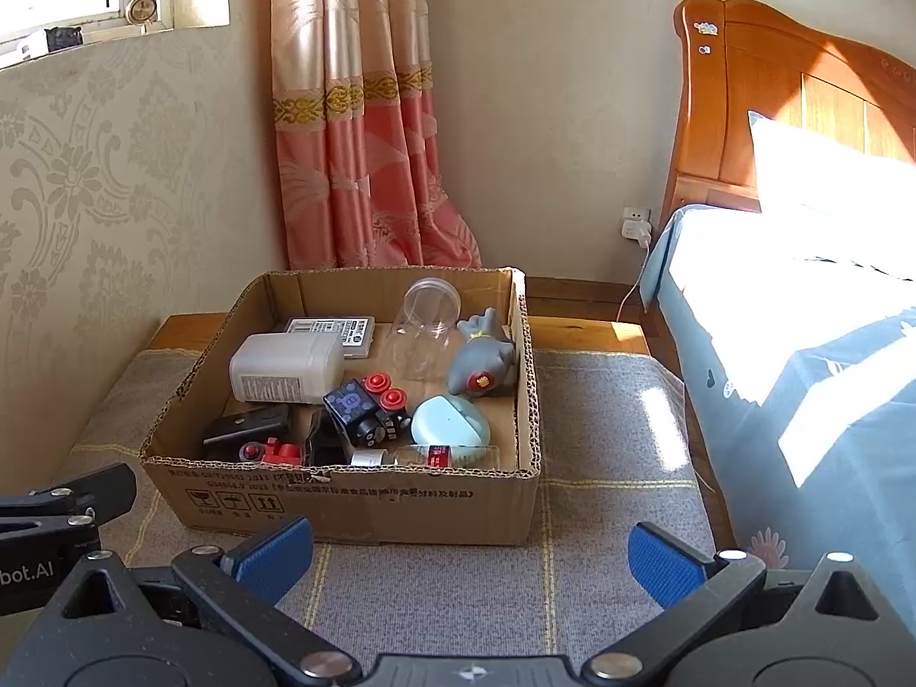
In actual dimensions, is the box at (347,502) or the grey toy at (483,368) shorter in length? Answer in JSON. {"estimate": "grey toy"}
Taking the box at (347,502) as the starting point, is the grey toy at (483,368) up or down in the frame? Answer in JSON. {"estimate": "up"}
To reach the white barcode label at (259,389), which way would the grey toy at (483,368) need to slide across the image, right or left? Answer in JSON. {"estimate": "left"}
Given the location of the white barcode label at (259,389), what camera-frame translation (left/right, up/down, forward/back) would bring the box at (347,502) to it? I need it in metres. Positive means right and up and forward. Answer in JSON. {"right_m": -0.093, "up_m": 0.070, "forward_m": 0.081}
